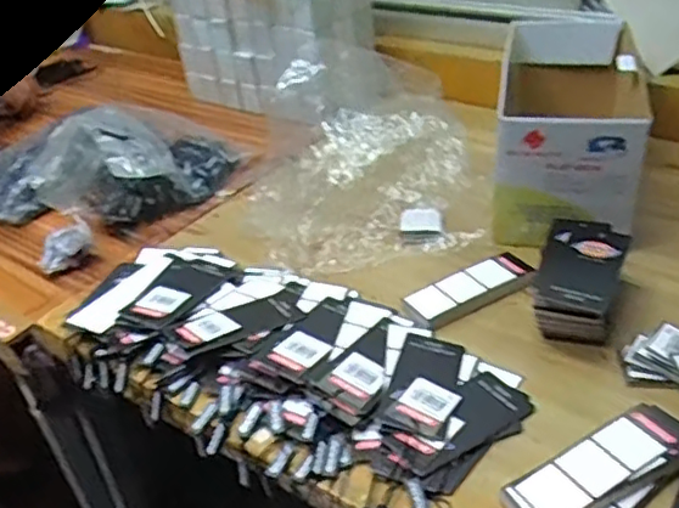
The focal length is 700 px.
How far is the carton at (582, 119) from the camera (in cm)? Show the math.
Opposite edges: (539, 21), (539, 247)
Physical size ~ 24.0 cm
Size in pixels = 247 - 21 = 226 px
Distance from the camera = focal length * physical size / size in pixels = 700 * 24.0 / 226 = 74.3 cm
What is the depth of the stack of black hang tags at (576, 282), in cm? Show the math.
Opposite edges: (590, 221), (562, 340)
Physical size ~ 10.1 cm
Size in pixels = sqrt((590 - 562)**2 + (340 - 221)**2) = 122 px
Distance from the camera = focal length * physical size / size in pixels = 700 * 10.1 / 122 = 58.0 cm
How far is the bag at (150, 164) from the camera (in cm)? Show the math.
Opposite edges: (39, 154), (226, 181)
Physical size ~ 21.8 cm
Size in pixels = sqrt((226 - 39)**2 + (181 - 154)**2) = 189 px
Distance from the camera = focal length * physical size / size in pixels = 700 * 21.8 / 189 = 80.7 cm
